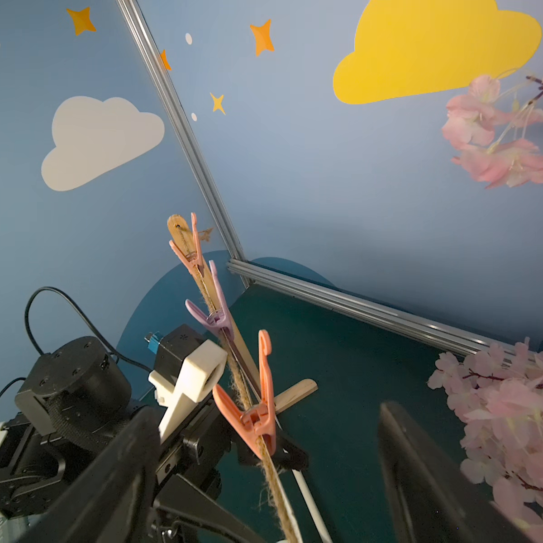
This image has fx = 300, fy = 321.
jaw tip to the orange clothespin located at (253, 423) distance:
107 millimetres
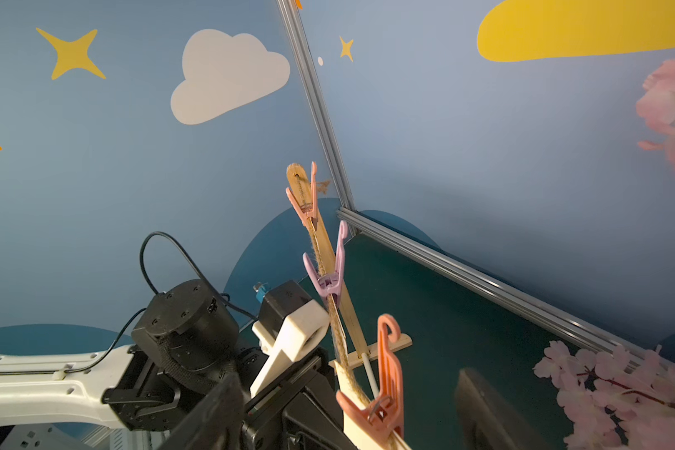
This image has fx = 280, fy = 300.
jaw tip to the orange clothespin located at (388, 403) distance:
72 millimetres
